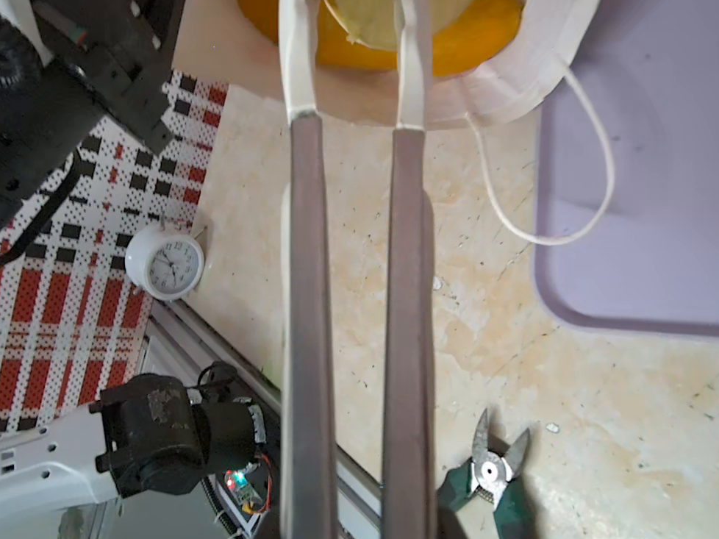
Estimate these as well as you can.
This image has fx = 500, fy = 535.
- In terms of width, is the clock larger than 5 inches? Write 1 for yes and 0 for no.
= 0
- Tell me which way the clock should move sideways to be centred in the frame.
= right
